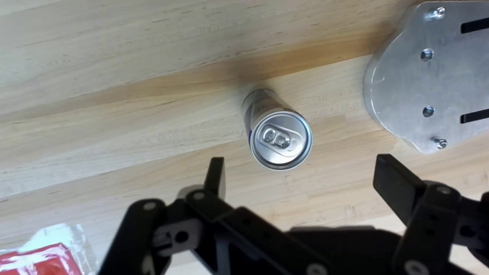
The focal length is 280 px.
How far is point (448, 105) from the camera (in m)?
0.35
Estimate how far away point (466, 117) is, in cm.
35.7
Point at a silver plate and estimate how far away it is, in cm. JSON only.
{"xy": [415, 81], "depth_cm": 33.9}
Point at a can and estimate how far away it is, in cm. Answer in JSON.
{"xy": [279, 132], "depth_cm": 22.2}
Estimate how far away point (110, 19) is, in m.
0.30
